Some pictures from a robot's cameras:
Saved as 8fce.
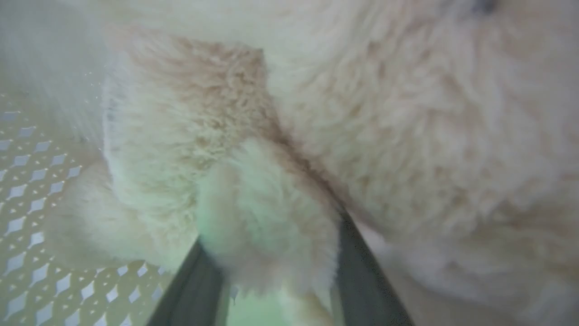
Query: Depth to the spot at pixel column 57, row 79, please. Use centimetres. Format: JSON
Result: {"value_cm": 14.2}
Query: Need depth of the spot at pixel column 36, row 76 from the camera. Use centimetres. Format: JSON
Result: {"value_cm": 13.5}
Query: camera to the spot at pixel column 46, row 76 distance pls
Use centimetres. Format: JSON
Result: {"value_cm": 13.9}
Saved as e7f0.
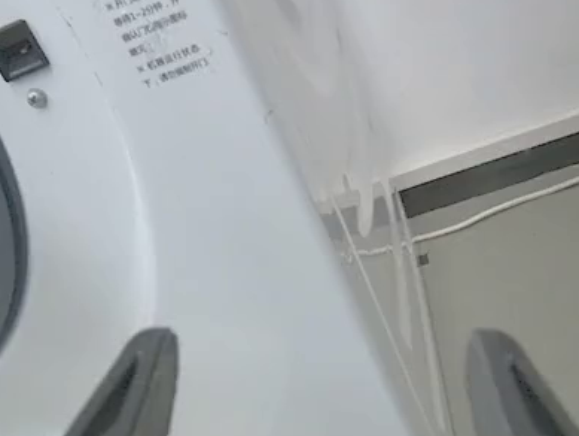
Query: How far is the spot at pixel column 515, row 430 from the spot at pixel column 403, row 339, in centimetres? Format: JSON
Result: {"value_cm": 44.8}
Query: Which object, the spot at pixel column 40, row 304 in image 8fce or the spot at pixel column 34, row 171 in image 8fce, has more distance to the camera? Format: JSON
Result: {"value": "spot at pixel column 34, row 171 in image 8fce"}
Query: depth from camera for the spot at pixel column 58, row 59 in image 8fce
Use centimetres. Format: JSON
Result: {"value_cm": 13.8}
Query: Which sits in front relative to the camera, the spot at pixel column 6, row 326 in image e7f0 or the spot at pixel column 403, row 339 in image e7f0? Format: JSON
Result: {"value": "spot at pixel column 6, row 326 in image e7f0"}
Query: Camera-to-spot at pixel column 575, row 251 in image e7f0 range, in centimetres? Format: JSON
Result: {"value_cm": 80.8}
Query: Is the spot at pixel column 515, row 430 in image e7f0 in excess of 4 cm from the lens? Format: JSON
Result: {"value": true}
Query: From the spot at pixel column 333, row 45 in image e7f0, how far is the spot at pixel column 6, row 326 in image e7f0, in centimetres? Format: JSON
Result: {"value_cm": 39.0}
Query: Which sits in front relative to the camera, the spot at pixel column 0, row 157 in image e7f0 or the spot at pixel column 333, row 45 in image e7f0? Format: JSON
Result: {"value": "spot at pixel column 0, row 157 in image e7f0"}
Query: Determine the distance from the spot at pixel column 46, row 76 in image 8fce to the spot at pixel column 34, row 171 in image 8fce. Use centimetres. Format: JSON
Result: {"value_cm": 6.4}
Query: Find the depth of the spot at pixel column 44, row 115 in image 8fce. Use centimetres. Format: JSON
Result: {"value_cm": 13.7}
